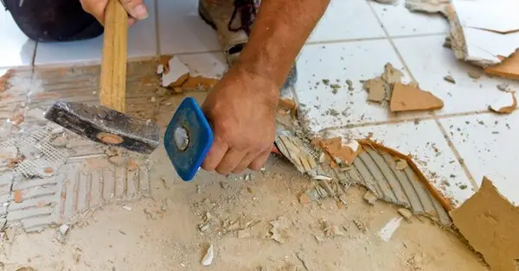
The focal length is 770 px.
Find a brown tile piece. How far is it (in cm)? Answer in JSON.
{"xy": [413, 99], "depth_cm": 127.0}
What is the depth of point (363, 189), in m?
1.160
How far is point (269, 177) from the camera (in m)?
1.168
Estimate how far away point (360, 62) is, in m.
1.338
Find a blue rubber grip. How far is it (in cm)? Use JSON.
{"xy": [195, 137], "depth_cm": 94.6}
